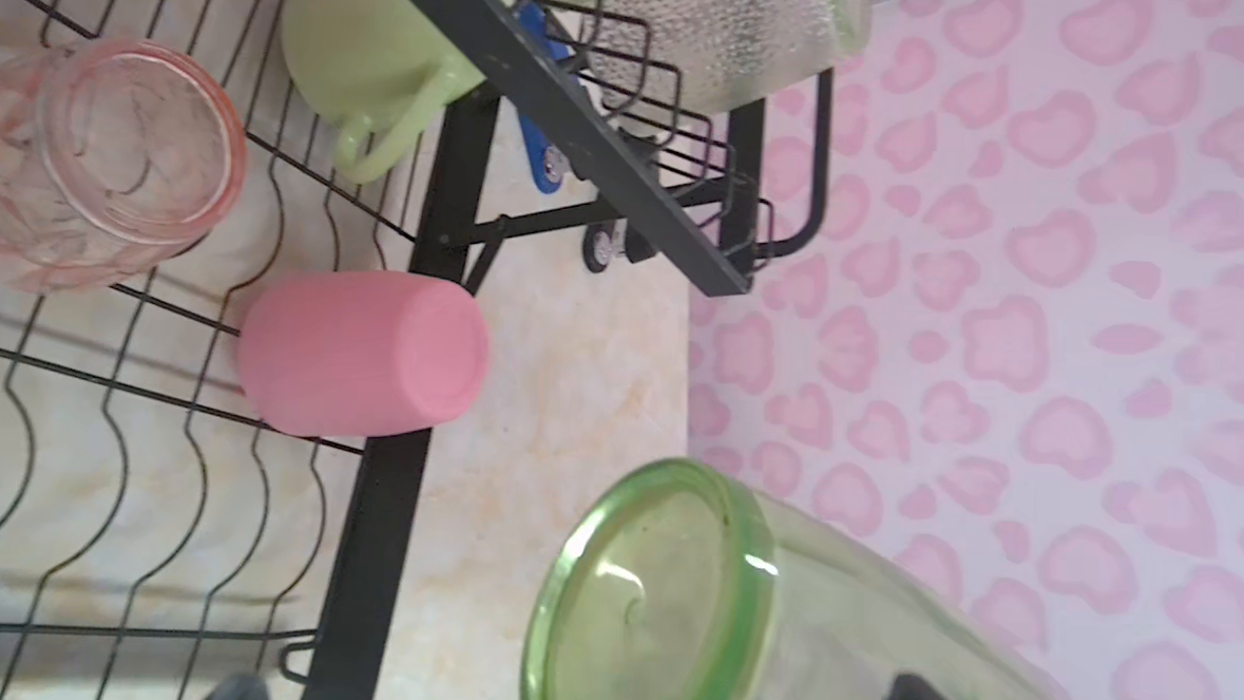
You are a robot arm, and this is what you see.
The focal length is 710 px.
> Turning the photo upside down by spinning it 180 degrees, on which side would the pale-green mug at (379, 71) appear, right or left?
Right.
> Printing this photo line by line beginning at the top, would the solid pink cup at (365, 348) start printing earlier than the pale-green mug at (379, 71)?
No.
